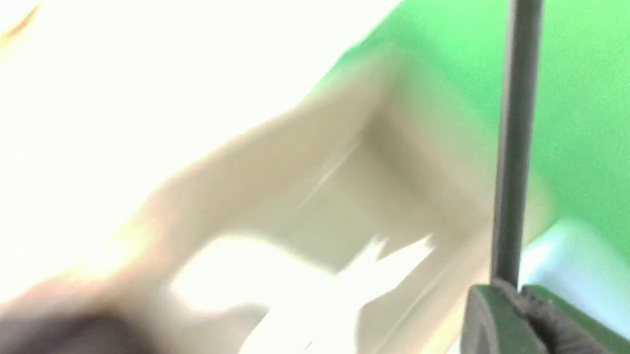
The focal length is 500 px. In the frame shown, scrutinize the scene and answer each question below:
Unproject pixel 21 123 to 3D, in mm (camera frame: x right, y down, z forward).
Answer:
(-233, -42, 405)

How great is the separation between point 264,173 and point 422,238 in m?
0.185

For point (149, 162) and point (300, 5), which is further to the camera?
point (300, 5)

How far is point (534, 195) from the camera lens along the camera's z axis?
0.474 meters

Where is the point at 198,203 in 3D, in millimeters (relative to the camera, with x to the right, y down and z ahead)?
(-94, 22, 405)

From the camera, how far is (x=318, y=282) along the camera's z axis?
0.444 m

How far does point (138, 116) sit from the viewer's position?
42.5 centimetres

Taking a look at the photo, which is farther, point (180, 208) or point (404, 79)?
point (404, 79)

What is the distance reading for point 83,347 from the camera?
351mm

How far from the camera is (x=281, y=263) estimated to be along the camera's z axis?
1.457 feet

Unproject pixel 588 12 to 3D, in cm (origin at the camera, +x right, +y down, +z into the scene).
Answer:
(21.5, -12.9, 39.4)

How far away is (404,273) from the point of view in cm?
48.0

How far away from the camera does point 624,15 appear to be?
0.380m

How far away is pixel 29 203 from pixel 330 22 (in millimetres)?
325

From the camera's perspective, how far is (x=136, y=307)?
15.00 inches

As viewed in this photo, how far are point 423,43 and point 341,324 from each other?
11.12 inches

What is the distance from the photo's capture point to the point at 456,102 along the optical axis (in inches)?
19.41

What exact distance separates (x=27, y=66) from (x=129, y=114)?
0.089 metres

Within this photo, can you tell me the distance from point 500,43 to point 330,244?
23.9 cm

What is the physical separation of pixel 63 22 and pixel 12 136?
0.113 meters
